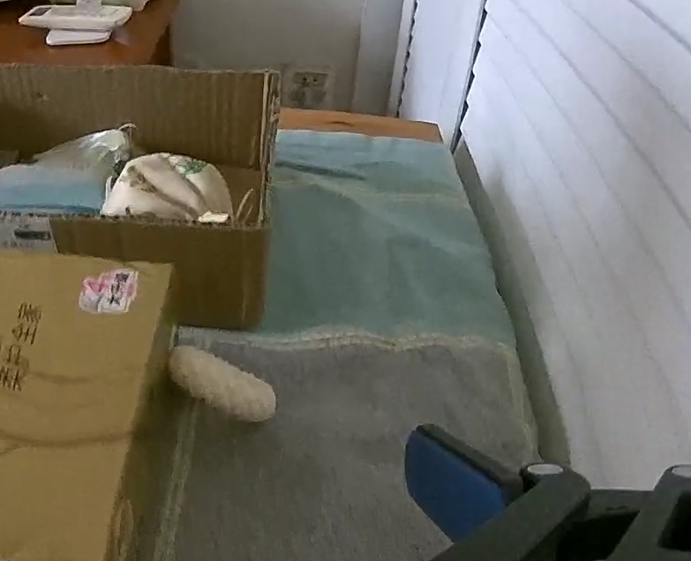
The distance from the camera to point <550, 278> is 337 mm.
The distance from the camera to point <176, 18> is 938 mm.
The distance from the camera to point <683, 395> is 211 mm.
The distance from the camera to point <653, 283> is 240 mm.
The distance from the camera to point <118, 189> is 300 mm.
The distance from the camera to point <426, 220> is 394 mm.
The z-distance from the camera to point <498, 61> is 430 mm.
